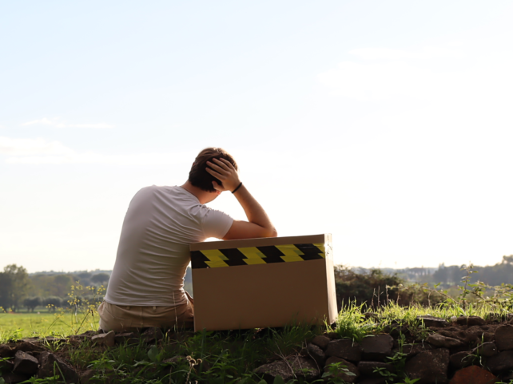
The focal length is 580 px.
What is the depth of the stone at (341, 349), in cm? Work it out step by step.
Edges: (327, 345), (361, 352)
Physical span ≈ 27.8 cm
Apparent span = sqrt((361 - 327)^2 + (352 - 345)^2) = 35 px
Distance = focal length * physical span / apparent span = 580 * 27.8 / 35 = 460.7 cm
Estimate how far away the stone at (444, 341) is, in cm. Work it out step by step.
Edges: (428, 335), (462, 345)
Physical span ≈ 27.8 cm
Apparent span = sqrt((462 - 428)^2 + (345 - 335)^2) = 35 px
Distance = focal length * physical span / apparent span = 580 * 27.8 / 35 = 460.7 cm
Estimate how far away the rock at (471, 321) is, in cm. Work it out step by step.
Edges: (453, 321), (485, 322)
Physical span ≈ 27.8 cm
Apparent span = sqrt((485 - 453)^2 + (322 - 321)^2) = 32 px
Distance = focal length * physical span / apparent span = 580 * 27.8 / 32 = 503.9 cm
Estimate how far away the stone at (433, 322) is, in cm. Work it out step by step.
Edges: (416, 317), (449, 323)
Physical span ≈ 29.0 cm
Apparent span = sqrt((449 - 416)^2 + (323 - 317)^2) = 34 px
Distance = focal length * physical span / apparent span = 580 * 29.0 / 34 = 494.7 cm
